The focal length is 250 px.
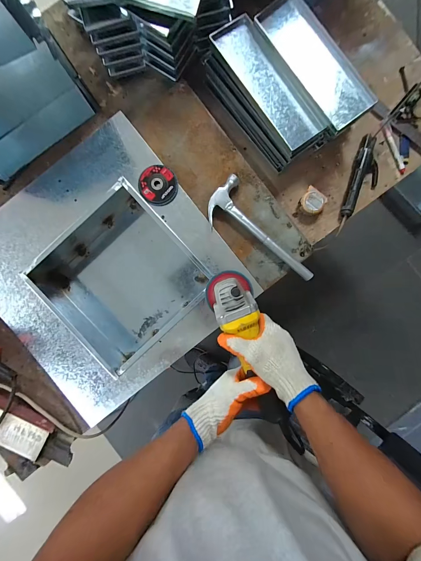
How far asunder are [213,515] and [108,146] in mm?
738

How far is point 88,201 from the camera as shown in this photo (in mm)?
612

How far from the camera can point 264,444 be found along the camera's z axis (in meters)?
0.466

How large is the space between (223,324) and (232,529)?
24.7 centimetres

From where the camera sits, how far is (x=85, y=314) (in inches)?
24.30

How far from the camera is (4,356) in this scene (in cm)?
62.2

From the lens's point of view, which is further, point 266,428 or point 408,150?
point 408,150

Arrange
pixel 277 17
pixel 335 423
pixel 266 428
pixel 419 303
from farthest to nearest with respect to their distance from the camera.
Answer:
pixel 419 303 > pixel 277 17 > pixel 266 428 > pixel 335 423

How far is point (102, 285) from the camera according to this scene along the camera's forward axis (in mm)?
640

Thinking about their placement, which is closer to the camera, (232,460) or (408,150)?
(232,460)

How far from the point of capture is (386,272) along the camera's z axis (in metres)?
1.507

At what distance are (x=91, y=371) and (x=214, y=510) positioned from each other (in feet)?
1.491

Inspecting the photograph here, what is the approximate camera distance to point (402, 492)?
291mm

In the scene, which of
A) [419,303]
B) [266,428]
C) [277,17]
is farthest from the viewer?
[419,303]

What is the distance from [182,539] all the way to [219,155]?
2.246 ft

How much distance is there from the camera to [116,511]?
1.008 ft

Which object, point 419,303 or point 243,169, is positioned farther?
point 419,303

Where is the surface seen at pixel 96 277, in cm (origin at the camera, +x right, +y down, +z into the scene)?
(-29.7, -0.8, 64.4)

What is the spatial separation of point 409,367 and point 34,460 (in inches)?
73.10

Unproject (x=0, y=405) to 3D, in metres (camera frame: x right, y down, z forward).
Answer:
(-0.524, 0.313, 0.619)

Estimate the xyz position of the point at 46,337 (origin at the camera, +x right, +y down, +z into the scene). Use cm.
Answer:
(-41.6, 14.5, 62.6)

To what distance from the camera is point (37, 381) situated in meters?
0.633

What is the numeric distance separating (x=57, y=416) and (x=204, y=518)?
51.3 centimetres
